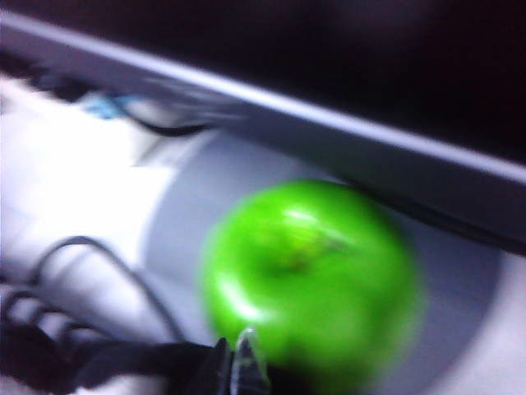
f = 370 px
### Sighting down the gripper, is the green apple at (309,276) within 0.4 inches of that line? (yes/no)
No.

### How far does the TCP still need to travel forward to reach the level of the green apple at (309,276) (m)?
0.024

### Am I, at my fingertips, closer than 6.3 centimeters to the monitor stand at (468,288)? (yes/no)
No.

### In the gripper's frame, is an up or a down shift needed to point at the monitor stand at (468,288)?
down

